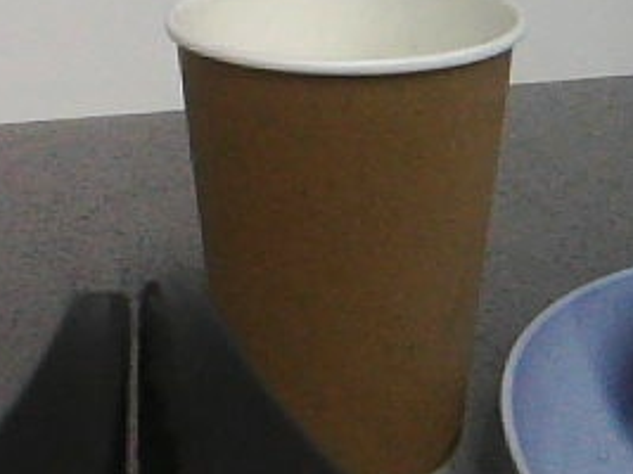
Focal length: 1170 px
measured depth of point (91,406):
9.2 cm
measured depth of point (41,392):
9.4 cm
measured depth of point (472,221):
28.5 cm
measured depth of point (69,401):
9.3 cm
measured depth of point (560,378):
34.8 cm
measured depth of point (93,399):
9.3 cm
